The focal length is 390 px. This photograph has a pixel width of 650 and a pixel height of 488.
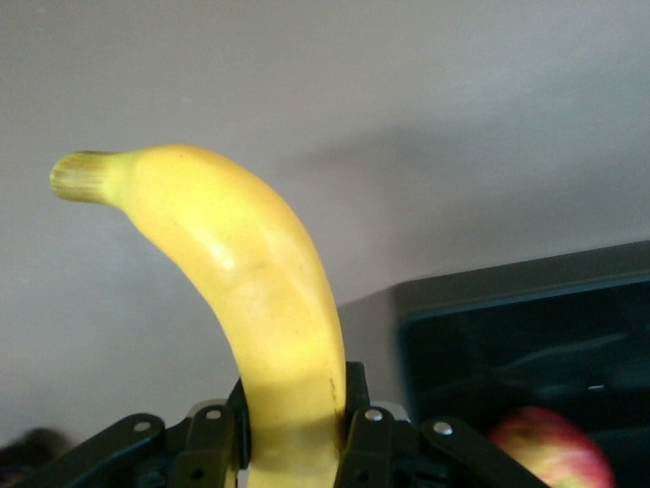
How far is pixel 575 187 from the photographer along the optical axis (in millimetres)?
298

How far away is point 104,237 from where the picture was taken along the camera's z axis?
1.058 ft

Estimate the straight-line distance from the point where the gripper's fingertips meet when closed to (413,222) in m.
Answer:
0.183

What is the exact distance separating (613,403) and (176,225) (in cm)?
37.2

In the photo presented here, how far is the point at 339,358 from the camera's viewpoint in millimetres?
125

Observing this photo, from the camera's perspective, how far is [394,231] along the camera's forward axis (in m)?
0.310

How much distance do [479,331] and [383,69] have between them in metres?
0.218

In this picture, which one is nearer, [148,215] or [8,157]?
[148,215]

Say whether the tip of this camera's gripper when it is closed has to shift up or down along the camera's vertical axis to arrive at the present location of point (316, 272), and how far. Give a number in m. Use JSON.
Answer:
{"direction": "up", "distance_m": 0.055}

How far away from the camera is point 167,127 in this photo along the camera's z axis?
30.6 cm

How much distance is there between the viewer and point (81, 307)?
0.333m

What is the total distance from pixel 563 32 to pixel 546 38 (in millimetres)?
12

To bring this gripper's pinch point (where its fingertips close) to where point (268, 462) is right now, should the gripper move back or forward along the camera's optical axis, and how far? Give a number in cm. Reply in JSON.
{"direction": "back", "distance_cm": 3.8}

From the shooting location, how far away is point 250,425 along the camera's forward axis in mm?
129

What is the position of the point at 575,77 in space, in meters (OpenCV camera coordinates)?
(0.181, -0.125, 0.286)

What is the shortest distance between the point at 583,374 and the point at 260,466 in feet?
0.985

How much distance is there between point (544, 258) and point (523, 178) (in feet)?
0.214

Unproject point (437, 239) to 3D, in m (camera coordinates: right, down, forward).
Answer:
(0.086, -0.007, 0.309)

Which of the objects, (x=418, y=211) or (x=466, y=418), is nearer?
(x=418, y=211)

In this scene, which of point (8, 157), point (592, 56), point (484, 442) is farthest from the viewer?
point (8, 157)

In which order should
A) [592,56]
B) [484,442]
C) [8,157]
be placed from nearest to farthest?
[484,442], [592,56], [8,157]

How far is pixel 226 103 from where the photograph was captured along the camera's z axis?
30.1 cm

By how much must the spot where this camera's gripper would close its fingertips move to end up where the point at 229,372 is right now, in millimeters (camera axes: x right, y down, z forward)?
(-75, 44, 172)

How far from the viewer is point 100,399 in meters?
0.346

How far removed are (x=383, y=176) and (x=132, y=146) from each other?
199 mm

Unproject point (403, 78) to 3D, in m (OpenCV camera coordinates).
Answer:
(0.056, -0.126, 0.292)

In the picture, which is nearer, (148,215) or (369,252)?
(148,215)
